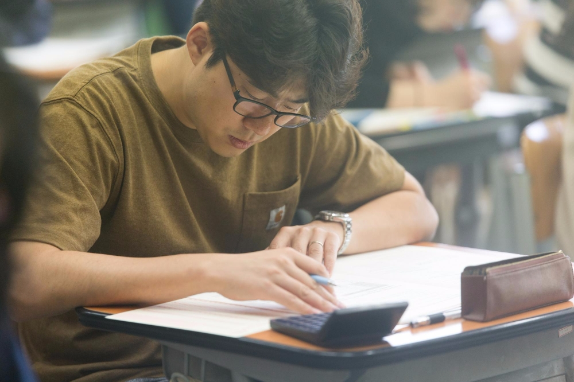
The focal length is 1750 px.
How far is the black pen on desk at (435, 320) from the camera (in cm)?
216.3
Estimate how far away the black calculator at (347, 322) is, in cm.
209.3
